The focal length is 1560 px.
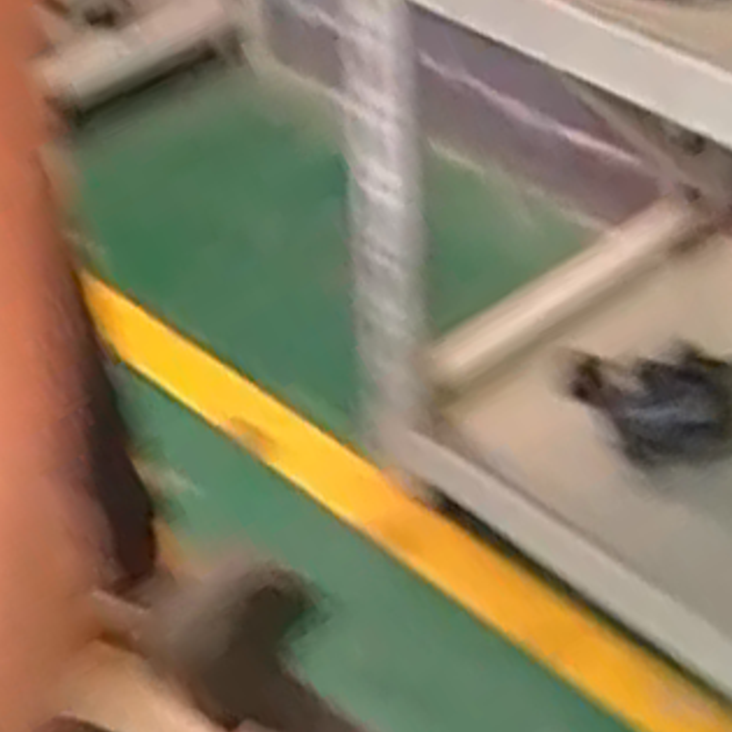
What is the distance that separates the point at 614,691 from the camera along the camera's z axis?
1709mm

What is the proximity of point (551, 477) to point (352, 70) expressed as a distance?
1.763 ft

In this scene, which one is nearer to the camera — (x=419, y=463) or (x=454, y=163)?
(x=419, y=463)

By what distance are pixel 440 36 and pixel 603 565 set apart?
93.5cm

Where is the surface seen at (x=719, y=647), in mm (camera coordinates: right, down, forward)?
(376, 299, 1654)

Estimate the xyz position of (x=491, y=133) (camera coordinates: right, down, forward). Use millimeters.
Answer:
(195, -360, 2393)

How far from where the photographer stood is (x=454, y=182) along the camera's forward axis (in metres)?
2.41

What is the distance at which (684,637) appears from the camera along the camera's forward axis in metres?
1.68

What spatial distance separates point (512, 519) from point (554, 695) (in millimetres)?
209

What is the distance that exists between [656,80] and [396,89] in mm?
369

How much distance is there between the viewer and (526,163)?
2390 mm

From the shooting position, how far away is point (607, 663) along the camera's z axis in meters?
1.73

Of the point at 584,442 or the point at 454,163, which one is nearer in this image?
the point at 584,442

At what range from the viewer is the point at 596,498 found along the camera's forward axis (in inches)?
70.47

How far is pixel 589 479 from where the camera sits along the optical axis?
1.80 meters

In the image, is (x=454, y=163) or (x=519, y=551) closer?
(x=519, y=551)

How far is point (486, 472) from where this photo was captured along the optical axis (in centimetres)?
184.7

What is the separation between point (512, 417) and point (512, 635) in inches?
10.19

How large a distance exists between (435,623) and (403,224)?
0.48 meters

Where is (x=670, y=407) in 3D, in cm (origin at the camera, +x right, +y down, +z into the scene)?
(35.5, 4.9, 180.4)

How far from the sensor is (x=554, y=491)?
181.3cm
